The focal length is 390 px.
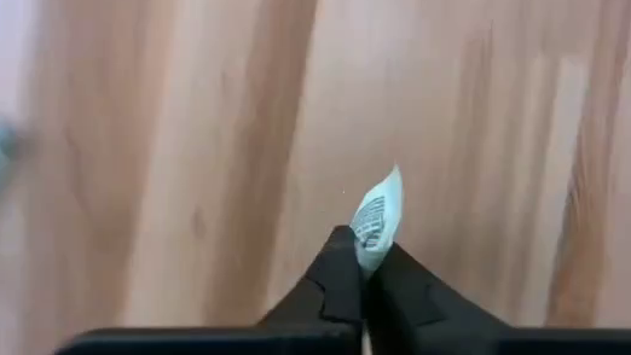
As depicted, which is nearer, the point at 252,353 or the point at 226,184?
the point at 252,353

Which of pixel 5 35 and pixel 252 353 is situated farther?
pixel 5 35

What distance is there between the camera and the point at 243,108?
0.430ft

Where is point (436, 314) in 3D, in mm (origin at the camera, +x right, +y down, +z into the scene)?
(19, 22, 61)

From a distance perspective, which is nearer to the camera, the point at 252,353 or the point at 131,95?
the point at 252,353

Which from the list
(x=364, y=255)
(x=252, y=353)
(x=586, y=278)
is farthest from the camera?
(x=586, y=278)

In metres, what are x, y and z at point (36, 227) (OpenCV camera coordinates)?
(-0.093, 0.017, 0.132)

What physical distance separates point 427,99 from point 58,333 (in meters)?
0.145

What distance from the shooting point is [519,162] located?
12.6 cm

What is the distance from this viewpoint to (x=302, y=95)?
130mm

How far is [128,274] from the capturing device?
0.427ft

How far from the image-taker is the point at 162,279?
130 millimetres

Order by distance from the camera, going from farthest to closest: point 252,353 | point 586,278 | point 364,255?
point 586,278 > point 364,255 > point 252,353

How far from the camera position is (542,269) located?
0.125 meters

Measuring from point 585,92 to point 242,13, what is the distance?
0.386ft

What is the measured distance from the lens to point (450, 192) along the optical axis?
127 millimetres

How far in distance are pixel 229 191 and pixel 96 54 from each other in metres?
0.065

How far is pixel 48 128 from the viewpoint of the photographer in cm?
13.3

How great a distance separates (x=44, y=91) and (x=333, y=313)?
0.129 m

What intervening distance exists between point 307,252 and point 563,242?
0.084 meters

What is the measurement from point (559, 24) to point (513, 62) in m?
0.020

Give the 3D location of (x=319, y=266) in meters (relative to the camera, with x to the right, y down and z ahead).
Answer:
(0.001, 0.018, 0.081)

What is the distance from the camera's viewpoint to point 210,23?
0.133 metres
